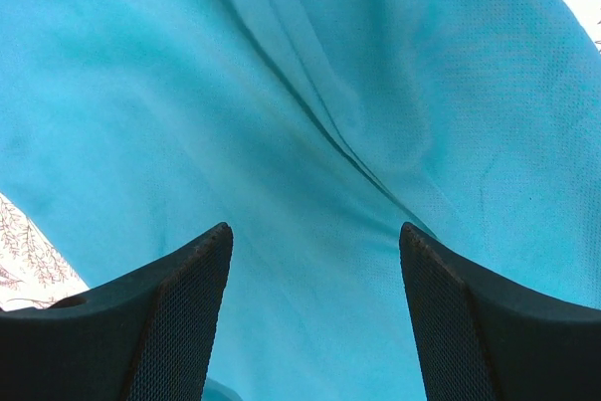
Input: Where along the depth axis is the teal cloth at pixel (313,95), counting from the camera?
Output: around 189 mm
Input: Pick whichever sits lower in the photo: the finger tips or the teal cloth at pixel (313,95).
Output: the finger tips
